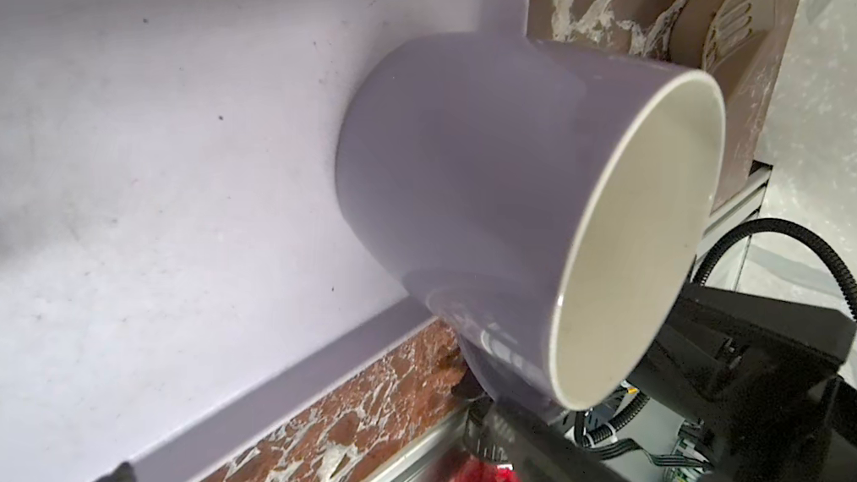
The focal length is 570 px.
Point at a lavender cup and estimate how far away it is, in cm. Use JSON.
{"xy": [528, 159], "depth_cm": 12.9}
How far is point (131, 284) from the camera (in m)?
0.145
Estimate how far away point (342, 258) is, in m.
0.195
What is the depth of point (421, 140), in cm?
15.3
